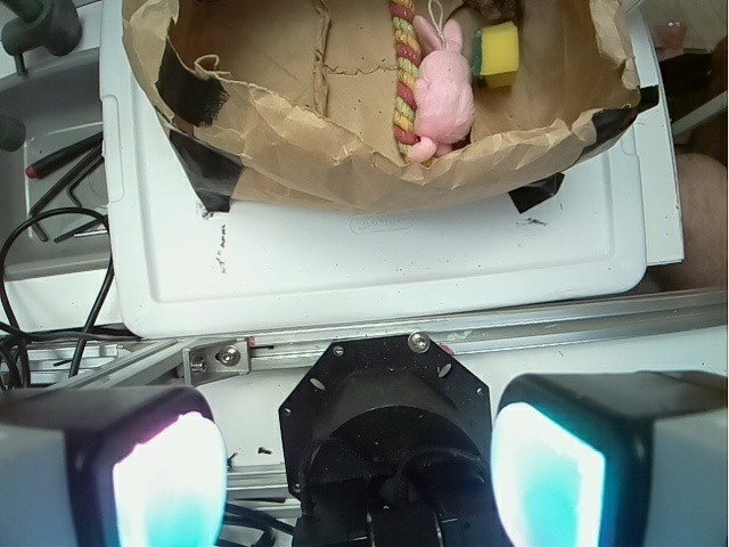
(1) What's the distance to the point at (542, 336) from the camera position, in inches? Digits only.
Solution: 12.7
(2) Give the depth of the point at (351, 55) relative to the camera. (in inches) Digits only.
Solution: 11.8
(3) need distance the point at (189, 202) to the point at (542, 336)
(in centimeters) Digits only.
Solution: 33.1
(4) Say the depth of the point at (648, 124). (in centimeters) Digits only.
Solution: 31.4
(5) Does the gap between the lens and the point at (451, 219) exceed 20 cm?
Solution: yes
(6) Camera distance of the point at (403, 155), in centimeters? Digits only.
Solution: 29.7
